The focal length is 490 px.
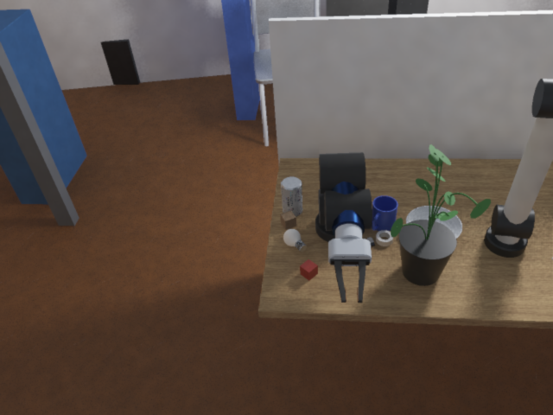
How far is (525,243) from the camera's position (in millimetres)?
1403

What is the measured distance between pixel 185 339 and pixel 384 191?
1058mm

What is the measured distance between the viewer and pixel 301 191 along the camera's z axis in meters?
1.543

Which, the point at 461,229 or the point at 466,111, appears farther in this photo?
the point at 466,111

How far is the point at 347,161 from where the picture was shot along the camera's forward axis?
1288mm

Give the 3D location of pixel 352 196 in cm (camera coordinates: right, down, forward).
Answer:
(19.9, -2.8, 127.2)

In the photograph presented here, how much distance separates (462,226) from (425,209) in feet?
0.399

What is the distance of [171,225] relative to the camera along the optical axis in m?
2.618

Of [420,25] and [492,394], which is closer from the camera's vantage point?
[420,25]

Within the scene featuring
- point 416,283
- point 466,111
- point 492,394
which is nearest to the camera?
point 416,283

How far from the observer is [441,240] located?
1.297 metres

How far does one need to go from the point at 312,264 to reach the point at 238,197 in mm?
1419

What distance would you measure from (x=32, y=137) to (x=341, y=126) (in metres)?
1.462

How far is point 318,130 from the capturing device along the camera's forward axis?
5.854ft

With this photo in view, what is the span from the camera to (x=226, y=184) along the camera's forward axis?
2849mm

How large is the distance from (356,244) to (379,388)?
0.905m

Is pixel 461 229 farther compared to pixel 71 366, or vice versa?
pixel 71 366

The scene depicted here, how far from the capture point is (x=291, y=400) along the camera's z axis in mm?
1848

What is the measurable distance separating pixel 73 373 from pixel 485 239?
1644mm

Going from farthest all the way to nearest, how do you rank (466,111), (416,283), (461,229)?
(466,111) > (461,229) > (416,283)

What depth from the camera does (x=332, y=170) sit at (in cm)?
128.3

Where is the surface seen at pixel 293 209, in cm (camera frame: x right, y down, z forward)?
(5.4, 0.7, 156.9)

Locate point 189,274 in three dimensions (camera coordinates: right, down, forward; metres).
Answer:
(-0.417, 0.321, 2.350)
